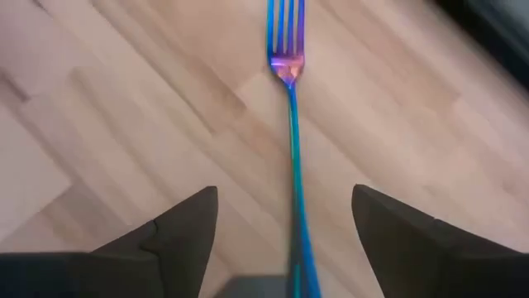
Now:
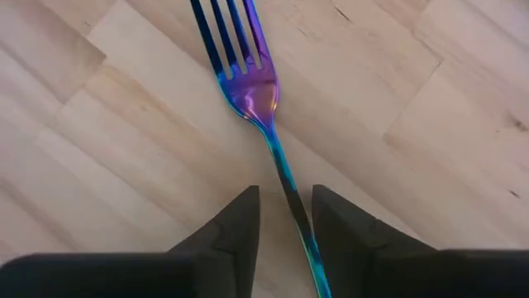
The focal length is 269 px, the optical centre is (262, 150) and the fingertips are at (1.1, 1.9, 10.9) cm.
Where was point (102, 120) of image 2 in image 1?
[240, 151]
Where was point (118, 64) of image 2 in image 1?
[254, 114]
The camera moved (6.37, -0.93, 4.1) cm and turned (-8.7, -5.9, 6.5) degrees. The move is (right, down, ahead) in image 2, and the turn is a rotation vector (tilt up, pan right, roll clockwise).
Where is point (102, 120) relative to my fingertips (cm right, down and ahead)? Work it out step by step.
In image 1: (240, 151)
Lens distortion: small
With the camera's turn undone = (240, 151) rotated by (8.7, 5.9, -6.5) degrees = (266, 111)
Parallax in x = 266 - 102 = 164 px
Pixels from centre = 266 - 262 = 4 px
Depth = (focal length · move right - pixels from centre · move ahead) / parallax = (269 · 6.37 - 4 · 4.1) / 164 = (1713.53 - 16.4) / 164 = 1697.13 / 164 = 10.3 cm
Right of the camera = (x - centre x) · depth / focal length = (102 - 262) · 10.3 / 269 = -6.1 cm
Down from the camera = (y - centre y) · depth / focal length = (120 - 150) · 10.3 / 269 = -1.1 cm
From the fingertips = (right, down, depth) - fingertips = (-6.1, -1.1, 10.3) - (1.1, 1.9, 10.9) = (-7.2, -3.0, -0.6) cm
Between the fingers? no
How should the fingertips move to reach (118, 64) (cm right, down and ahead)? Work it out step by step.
In image 1: (254, 114)
Lens distortion: small
With the camera's turn undone = (254, 114) rotated by (8.7, 5.9, -6.5) degrees = (275, 71)
Parallax in x = 275 - 118 = 157 px
Pixels from centre = 275 - 262 = 13 px
Depth = (focal length · move right - pixels from centre · move ahead) / parallax = (269 · 6.37 - 13 · 4.1) / 157 = (1713.53 - 53.3) / 157 = 1660.23 / 157 = 10.6 cm
Right of the camera = (x - centre x) · depth / focal length = (118 - 262) · 10.6 / 269 = -5.7 cm
Down from the camera = (y - centre y) · depth / focal length = (64 - 150) · 10.6 / 269 = -3.4 cm
From the fingertips = (right, down, depth) - fingertips = (-5.7, -3.4, 10.6) - (1.1, 1.9, 10.9) = (-6.8, -5.3, -0.3) cm
Between the fingers? no
